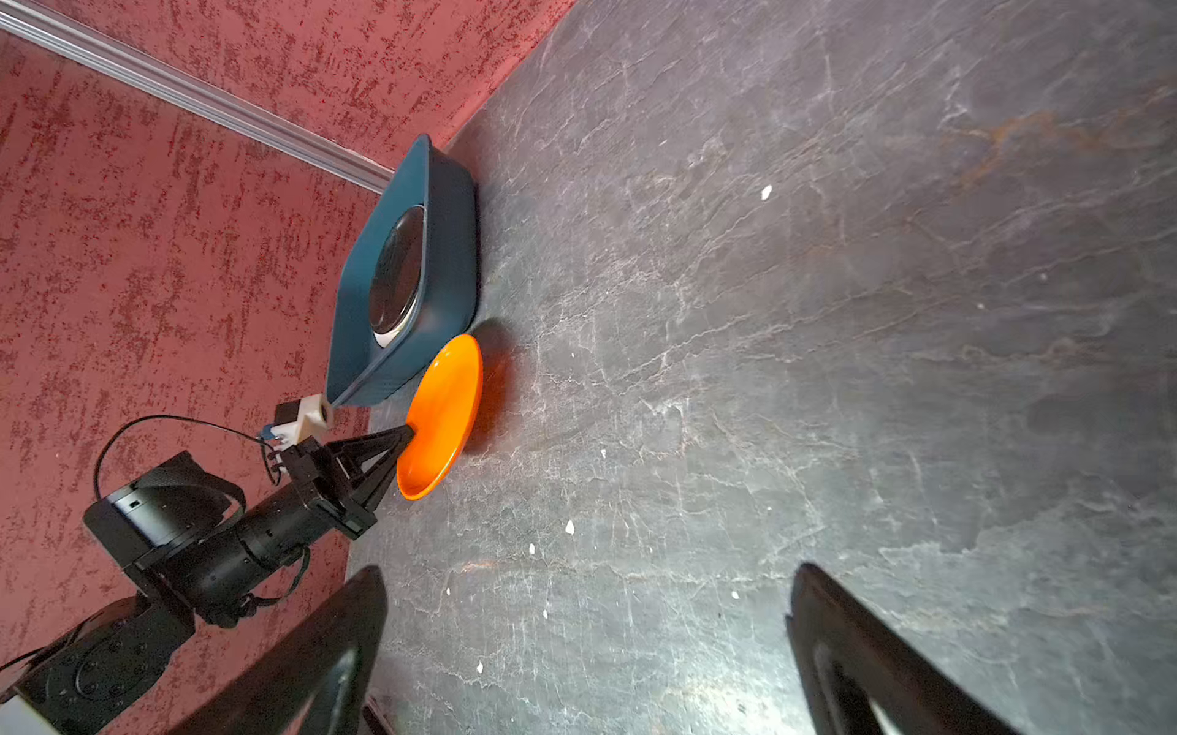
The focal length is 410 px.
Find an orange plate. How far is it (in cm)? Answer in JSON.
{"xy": [443, 409], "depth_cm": 42.6}
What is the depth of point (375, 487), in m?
0.403
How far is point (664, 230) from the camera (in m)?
0.282
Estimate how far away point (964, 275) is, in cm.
16.3
